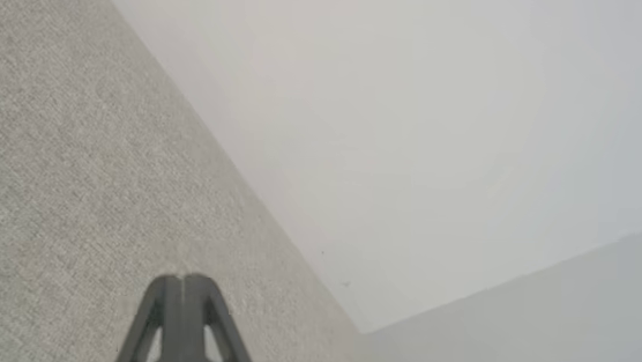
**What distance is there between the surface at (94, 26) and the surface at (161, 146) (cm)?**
9 cm.

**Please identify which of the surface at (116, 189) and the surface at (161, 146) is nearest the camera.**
The surface at (116, 189).

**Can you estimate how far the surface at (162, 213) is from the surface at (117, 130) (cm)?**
5 cm.

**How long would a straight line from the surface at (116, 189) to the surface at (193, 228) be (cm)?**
6 cm.

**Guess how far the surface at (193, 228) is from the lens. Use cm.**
31 cm.

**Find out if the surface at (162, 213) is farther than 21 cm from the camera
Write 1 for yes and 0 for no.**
1

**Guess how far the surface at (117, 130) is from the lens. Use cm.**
29 cm.

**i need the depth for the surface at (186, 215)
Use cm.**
31 cm.

